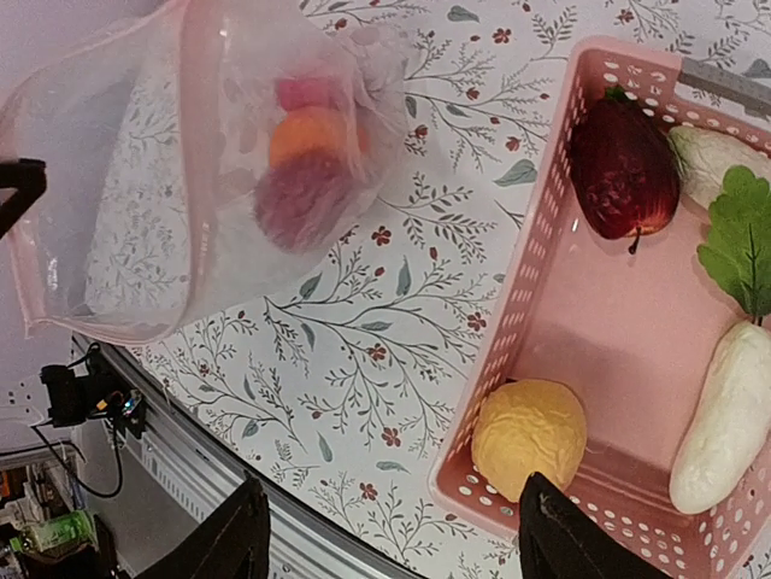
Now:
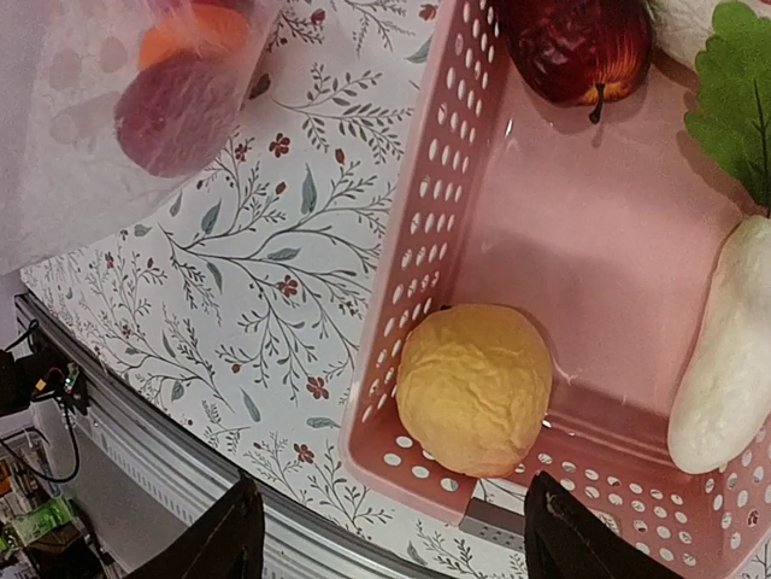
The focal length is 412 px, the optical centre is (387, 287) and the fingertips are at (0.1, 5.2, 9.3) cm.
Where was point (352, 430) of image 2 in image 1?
[441, 465]
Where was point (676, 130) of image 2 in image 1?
[691, 255]
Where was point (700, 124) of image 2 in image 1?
[708, 253]
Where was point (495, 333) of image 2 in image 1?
[551, 401]
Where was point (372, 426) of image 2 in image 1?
[452, 465]
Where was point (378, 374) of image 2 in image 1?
[464, 425]
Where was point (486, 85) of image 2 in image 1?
[555, 216]
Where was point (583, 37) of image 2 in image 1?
[630, 196]
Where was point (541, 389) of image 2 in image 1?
[580, 441]
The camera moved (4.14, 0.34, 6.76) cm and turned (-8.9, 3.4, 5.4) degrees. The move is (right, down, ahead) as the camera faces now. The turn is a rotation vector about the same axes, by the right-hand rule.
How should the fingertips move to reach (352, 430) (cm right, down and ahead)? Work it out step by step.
In image 1: (441, 465)
Lens distortion: too large to triangulate
Depth ≈ 17.2 cm
Right of the camera ≈ -1.5 cm
Down from the camera ≈ 6.2 cm
Offset = (right, down, depth) − fingertips = (-1.5, 6.2, 17.2) − (0.1, 5.2, 9.3) = (-1.6, 1.0, 7.9) cm
Would closing now pinch that exact spot? no
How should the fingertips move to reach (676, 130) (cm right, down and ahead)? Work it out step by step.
In image 1: (691, 255)
Lens distortion: too large to triangulate
Depth ≈ 16.4 cm
Right of the camera ≈ 14.8 cm
Down from the camera ≈ -8.0 cm
Offset = (right, down, depth) − fingertips = (14.8, -8.0, 16.4) − (0.1, 5.2, 9.3) = (14.7, -13.2, 7.1) cm
Would closing now pinch that exact spot? no
